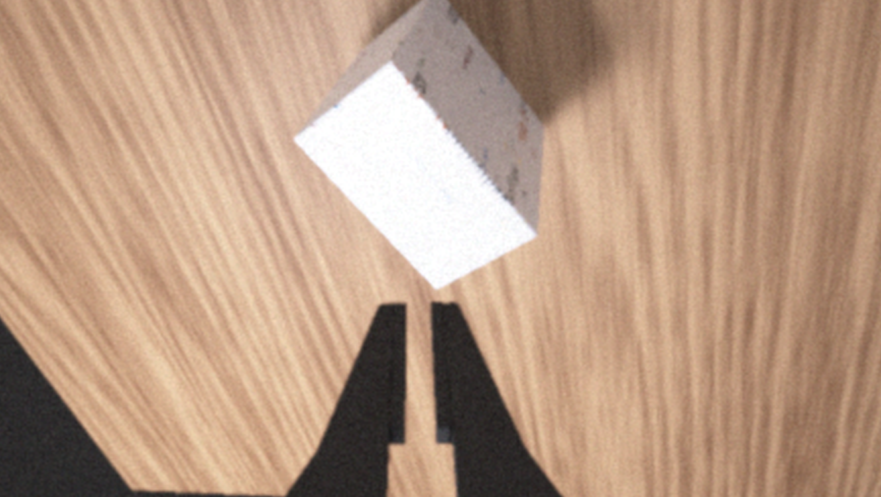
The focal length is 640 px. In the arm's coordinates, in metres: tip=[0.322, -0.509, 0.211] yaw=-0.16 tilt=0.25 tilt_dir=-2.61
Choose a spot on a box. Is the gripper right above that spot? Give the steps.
Box: pixel (432, 143)
Spot straight below the gripper: (492, 43)
Error right in the image ≈ -0.010 m
Error up in the image ≈ -0.005 m
Image right, in the arm's axes = (cos(yaw), sin(yaw)) = (cos(-0.16), sin(-0.16)) = (0.987, -0.159)
Image up, in the arm's axes = (-sin(yaw), cos(yaw)) = (0.159, 0.987)
Move = error right * image right + error up * image up = -0.010 * (0.987, -0.159) + (-0.005) * (0.159, 0.987) = (-0.011, -0.003) m
New position = tip + move = (0.322, -0.509) + (-0.011, -0.003) = (0.311, -0.512) m
Distance to move = sqrt((-0.011)^2 + (-0.003)^2) = 0.011 m
Lined up (within 0.02 m)? 0.011 < 0.02, so yes
